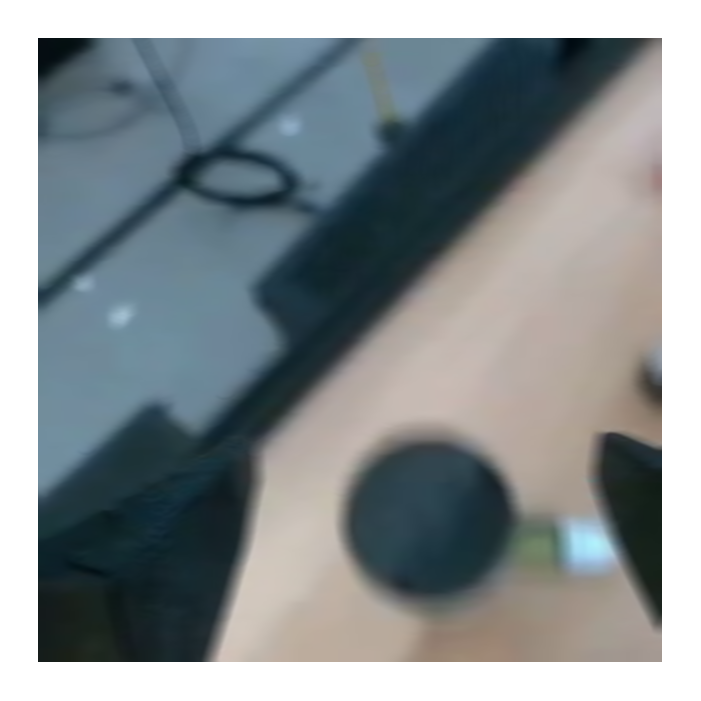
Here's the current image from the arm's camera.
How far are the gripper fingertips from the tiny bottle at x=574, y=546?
The gap is 142 millimeters.
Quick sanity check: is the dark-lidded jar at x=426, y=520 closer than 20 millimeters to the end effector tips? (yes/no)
No
